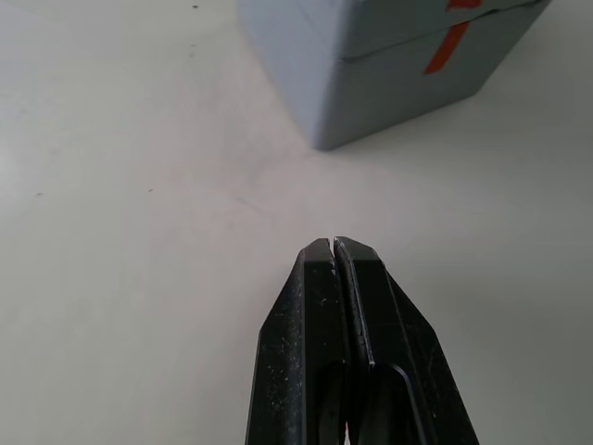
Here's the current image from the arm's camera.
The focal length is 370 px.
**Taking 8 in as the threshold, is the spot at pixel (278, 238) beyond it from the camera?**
no

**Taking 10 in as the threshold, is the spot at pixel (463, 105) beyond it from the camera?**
no

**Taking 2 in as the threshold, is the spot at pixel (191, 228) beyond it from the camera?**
yes

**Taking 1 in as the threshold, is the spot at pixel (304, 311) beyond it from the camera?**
yes

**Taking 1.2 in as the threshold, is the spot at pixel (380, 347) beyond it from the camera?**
yes

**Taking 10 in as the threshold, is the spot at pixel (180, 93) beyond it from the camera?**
no

